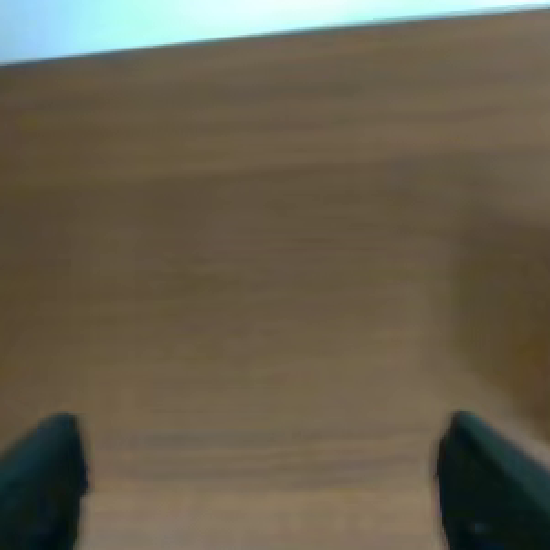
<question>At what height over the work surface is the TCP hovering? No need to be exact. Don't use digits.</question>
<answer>fifteen inches</answer>
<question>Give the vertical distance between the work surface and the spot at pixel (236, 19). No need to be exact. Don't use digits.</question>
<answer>one inch</answer>
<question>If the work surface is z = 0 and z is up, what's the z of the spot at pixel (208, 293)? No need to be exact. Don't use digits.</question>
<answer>zero inches</answer>
